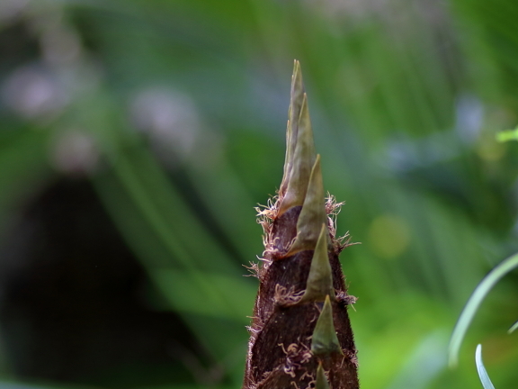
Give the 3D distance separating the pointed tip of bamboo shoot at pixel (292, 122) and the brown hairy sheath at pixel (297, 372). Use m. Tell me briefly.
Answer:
I'd say 0.099 metres.
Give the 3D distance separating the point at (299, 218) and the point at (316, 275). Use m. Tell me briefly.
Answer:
I'd say 0.024 metres.
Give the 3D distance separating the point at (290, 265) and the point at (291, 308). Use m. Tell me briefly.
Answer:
I'd say 0.017 metres.
